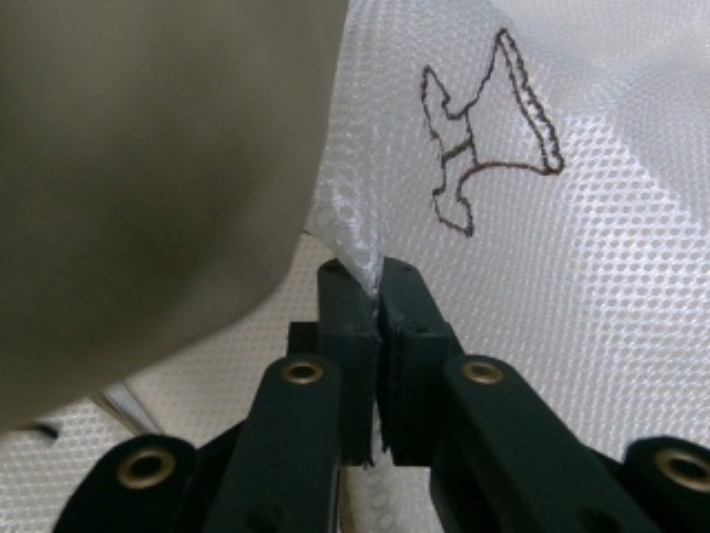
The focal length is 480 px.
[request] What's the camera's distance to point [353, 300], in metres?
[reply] 0.095 m, roughly.
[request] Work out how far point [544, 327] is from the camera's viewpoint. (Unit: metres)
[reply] It's 0.205 m away.
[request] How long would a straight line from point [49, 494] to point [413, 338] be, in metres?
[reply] ~0.175 m
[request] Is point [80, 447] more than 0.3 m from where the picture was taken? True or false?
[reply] False.
